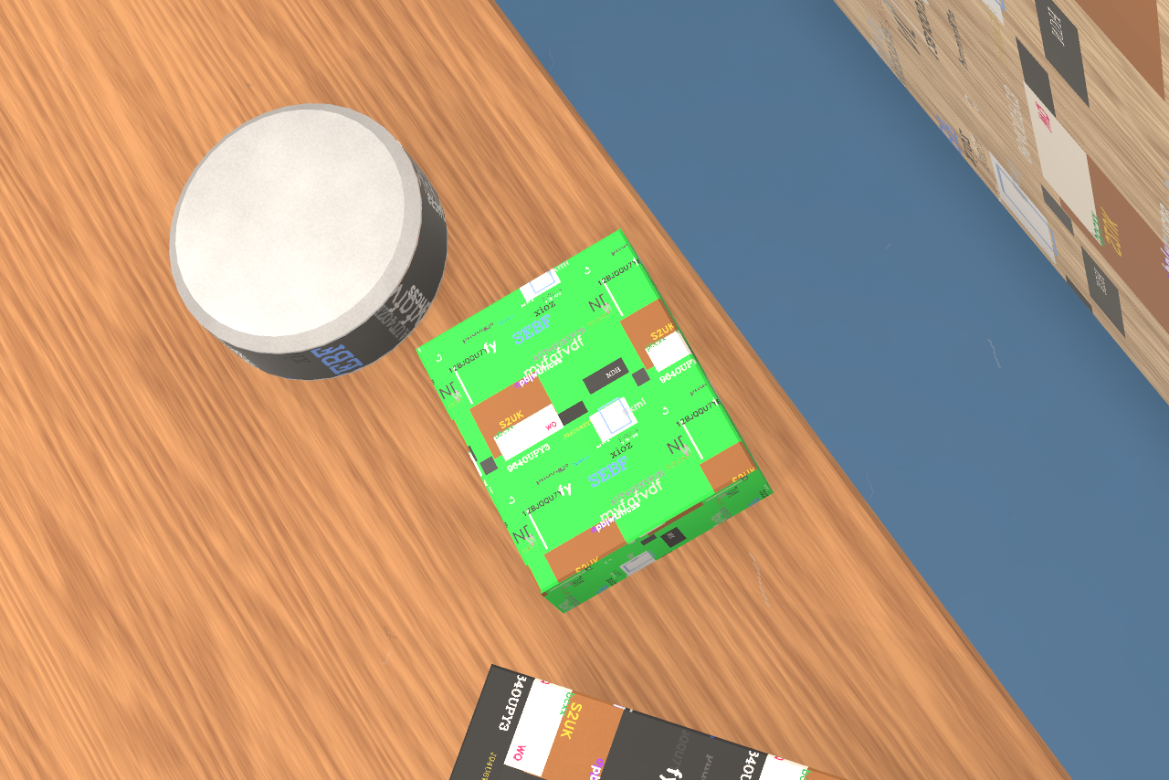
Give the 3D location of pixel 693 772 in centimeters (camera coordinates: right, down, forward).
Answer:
(2.9, 10.2, 63.2)

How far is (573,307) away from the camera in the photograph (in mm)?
715

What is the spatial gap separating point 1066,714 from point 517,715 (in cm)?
77.0

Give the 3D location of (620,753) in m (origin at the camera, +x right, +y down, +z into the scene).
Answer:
(0.010, 0.098, 0.639)

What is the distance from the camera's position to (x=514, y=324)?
719mm

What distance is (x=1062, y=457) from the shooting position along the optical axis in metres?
1.403

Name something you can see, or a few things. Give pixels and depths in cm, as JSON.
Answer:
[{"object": "box", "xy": [592, 423], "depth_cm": 70.2}]

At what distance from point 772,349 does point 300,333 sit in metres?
0.773

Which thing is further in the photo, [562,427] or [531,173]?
[531,173]

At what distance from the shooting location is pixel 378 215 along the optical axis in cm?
73.4

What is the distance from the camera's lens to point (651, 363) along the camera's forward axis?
70.3cm

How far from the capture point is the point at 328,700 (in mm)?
725

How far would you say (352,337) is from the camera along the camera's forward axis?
0.732 meters

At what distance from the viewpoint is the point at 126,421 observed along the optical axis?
775 millimetres

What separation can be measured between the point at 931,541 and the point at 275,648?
738mm

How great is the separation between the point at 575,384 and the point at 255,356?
10.7 cm

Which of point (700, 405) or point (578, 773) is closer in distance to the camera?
point (578, 773)

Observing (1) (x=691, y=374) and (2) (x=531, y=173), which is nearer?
(1) (x=691, y=374)
